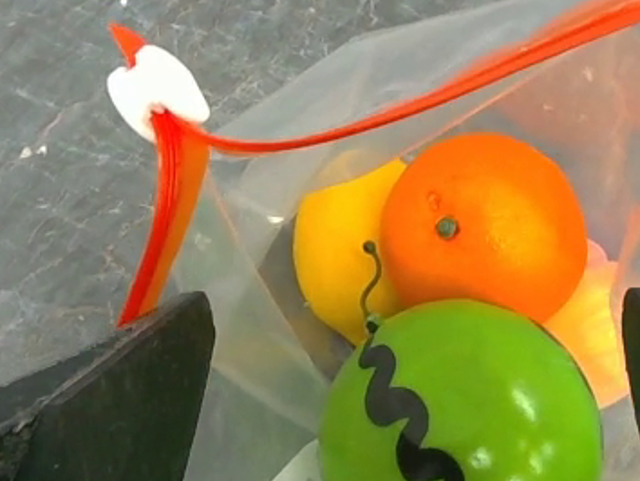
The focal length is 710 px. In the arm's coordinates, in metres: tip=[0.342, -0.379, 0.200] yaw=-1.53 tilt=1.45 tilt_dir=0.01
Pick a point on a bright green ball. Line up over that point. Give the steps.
Bright green ball: pixel (460, 440)
Going straight down, the gripper lands at: (375, 379)
Gap right in the image ~ 0.020 m
Gap up in the image ~ -0.018 m
Image right, in the arm's axes = (cos(yaw), sin(yaw)) = (cos(-1.53), sin(-1.53)) = (0.041, -0.999)
Image up, in the arm's axes = (-sin(yaw), cos(yaw)) = (0.999, 0.041)
Move = gap right * image right + gap up * image up = 0.020 * (0.041, -0.999) + (-0.018) * (0.999, 0.041) = (-0.017, -0.021) m
Target = tip + move = (0.342, -0.379) + (-0.017, -0.021) = (0.325, -0.400) m
Length of the move = sqrt((-0.017)**2 + (-0.021)**2) = 0.027 m
Already lined up (within 0.02 m)? 0.027 >= 0.02, so no
